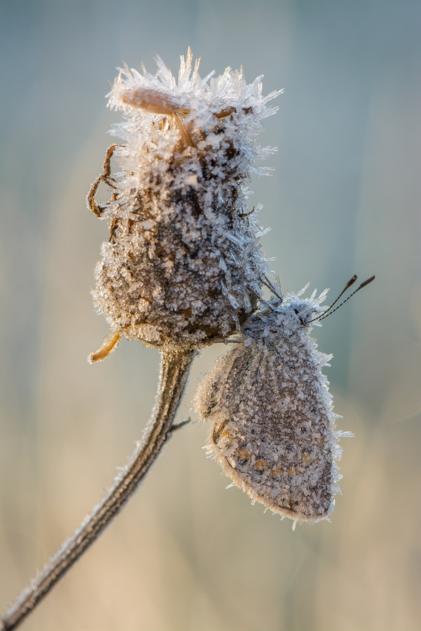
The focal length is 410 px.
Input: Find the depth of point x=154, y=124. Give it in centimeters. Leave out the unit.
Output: 2.6
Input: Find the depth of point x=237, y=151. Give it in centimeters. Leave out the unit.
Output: 2.4
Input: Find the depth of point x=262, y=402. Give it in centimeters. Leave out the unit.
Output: 2.9
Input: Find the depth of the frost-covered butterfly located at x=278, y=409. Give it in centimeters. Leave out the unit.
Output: 2.9
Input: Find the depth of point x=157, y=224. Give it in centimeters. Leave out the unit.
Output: 2.4
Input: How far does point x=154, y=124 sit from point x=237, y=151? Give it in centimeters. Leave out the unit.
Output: 0.6
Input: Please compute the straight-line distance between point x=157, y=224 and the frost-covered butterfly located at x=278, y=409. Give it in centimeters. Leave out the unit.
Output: 1.5
